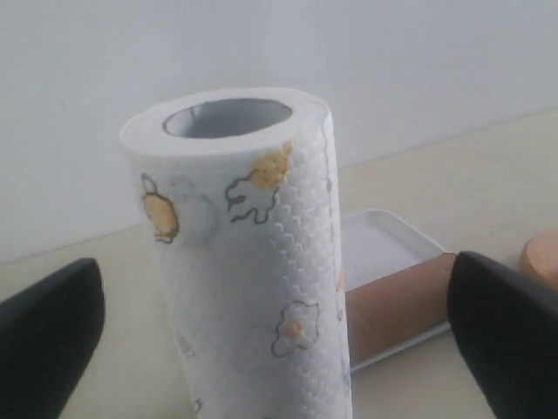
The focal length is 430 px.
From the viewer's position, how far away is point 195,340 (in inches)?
6.54

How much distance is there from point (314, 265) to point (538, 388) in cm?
8.1

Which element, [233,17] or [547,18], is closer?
[233,17]

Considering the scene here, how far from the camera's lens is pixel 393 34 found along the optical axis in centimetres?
61.9

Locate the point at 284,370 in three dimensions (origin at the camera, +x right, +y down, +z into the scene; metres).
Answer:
(0.003, 0.069, 0.166)

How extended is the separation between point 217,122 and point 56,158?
1.279 feet

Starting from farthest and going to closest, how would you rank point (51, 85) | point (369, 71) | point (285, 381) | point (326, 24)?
point (369, 71), point (326, 24), point (51, 85), point (285, 381)

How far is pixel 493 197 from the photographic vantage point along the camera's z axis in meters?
0.565

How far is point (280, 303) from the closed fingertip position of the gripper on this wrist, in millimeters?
35

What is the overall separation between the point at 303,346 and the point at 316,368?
0.016 metres

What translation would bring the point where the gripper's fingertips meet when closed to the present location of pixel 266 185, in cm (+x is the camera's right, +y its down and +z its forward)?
(-0.5, -3.3, 1.4)

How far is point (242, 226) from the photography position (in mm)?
138

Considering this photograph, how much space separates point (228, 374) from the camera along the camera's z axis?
16.8cm

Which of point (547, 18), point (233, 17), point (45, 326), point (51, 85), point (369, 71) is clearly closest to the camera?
point (45, 326)

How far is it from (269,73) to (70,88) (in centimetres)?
23.8

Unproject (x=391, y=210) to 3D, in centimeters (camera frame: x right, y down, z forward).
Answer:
(14.6, 2.7, 55.4)

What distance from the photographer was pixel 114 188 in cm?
54.1

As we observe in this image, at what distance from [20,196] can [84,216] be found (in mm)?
72

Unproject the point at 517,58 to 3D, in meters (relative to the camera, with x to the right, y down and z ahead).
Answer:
(0.411, -0.224, 0.742)

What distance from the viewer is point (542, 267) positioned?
39.9 centimetres

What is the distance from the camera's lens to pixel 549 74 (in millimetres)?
793

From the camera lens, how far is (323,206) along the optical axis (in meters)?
0.153

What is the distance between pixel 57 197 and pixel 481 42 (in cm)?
66.3

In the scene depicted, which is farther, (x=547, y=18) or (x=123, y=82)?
(x=547, y=18)

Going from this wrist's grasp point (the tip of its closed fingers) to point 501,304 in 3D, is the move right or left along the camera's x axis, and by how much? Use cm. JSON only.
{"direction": "right", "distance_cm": 4.9}

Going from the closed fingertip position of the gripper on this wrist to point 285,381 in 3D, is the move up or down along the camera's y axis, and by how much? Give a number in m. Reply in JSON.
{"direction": "down", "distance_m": 0.043}

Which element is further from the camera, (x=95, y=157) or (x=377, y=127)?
(x=377, y=127)
